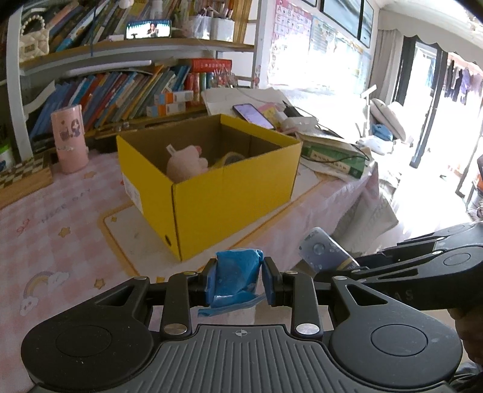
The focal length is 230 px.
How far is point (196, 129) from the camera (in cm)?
43.3
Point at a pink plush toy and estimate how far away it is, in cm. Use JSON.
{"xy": [185, 164], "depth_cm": 36.2}
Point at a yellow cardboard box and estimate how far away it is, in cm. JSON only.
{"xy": [195, 213], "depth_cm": 25.3}
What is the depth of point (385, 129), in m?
2.323
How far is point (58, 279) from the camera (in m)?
0.220
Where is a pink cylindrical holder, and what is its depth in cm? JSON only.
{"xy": [68, 126], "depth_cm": 38.3}
